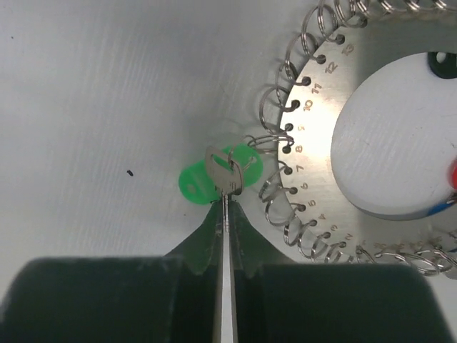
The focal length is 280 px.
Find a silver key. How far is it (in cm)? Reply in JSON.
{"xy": [229, 181], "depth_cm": 13.9}
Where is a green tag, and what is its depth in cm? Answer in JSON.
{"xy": [197, 187], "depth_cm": 14.7}
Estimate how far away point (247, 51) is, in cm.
12.9
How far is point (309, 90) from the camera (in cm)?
13.4
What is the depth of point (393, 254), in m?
0.16
